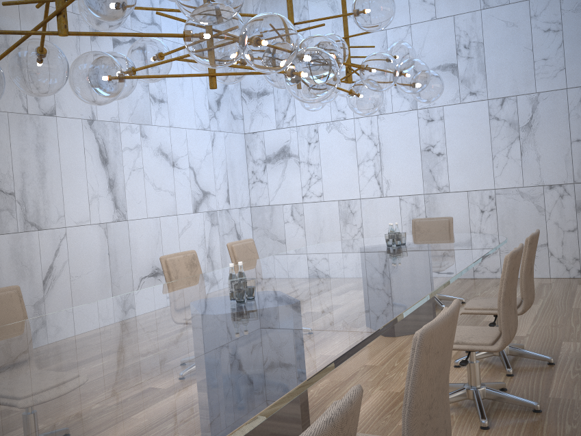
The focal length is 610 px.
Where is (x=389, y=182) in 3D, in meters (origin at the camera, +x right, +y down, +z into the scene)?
(1.50, -0.54, 9.18)

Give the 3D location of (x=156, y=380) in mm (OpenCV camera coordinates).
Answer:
(-453, 547, 2061)

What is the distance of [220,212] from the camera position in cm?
955

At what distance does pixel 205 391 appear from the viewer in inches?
74.6

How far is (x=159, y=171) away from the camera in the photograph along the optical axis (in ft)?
27.2

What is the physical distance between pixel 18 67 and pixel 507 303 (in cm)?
289

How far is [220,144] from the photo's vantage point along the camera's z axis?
9629mm

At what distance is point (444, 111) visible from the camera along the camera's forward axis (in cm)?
873

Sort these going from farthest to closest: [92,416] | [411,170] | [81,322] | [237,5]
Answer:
[411,170] > [81,322] > [237,5] > [92,416]

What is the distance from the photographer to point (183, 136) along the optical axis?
8.79 m

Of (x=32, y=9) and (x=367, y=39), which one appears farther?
(x=367, y=39)

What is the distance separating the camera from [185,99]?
8.88 meters

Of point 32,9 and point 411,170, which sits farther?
point 411,170

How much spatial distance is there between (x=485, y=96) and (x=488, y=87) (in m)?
0.12

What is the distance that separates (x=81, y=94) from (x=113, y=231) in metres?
4.61

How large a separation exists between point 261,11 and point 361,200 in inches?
140

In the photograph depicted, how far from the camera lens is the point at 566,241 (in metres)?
8.12

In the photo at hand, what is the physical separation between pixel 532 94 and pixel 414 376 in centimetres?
727

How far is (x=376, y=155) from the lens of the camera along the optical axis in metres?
9.24

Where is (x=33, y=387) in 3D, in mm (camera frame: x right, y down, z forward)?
(-882, 581, 2088)

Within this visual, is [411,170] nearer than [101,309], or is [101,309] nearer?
[101,309]

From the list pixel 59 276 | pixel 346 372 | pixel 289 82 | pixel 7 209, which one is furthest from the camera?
pixel 59 276

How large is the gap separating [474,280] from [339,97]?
342 centimetres
